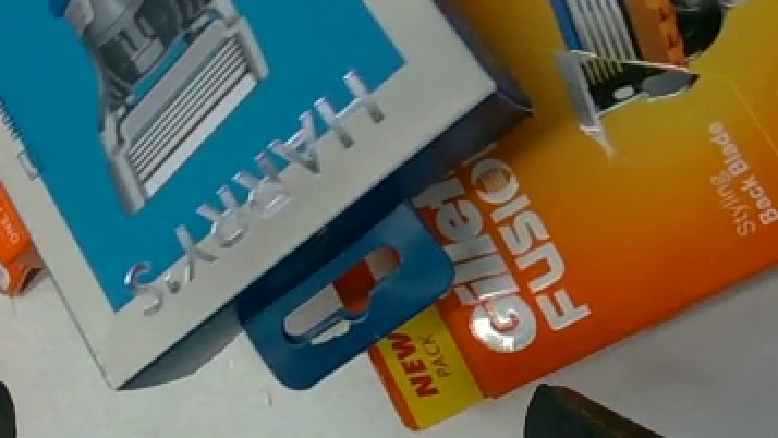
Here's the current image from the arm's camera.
[request] After turning this image 90 degrees to the left, is the orange pack at (1, 240) in the top or bottom half?
[reply] bottom
[request] Suppose someone stood far beyond both objects, looking straight back toward the camera. Which would be farther from them, the orange pack at (1, 240) or the blue boxed pack at (234, 101)?
[reply] the blue boxed pack
[request] Suppose a cable pulls the blue boxed pack at (234, 101) and the orange pack at (1, 240) toward the lens at the same speed. Does the blue boxed pack at (234, 101) arrive first?
[reply] yes
[request] With x growing to the right, is centre_x minus the orange pack at (1, 240)'s x less than zero?
[reply] no
[request] Would the blue boxed pack at (234, 101) appear on the right or left if this photo were shown mirrored?
[reply] right
[request] Which of the blue boxed pack at (234, 101) or the orange pack at (1, 240) survives longer if the picture is cropped downward from its top?
[reply] the orange pack
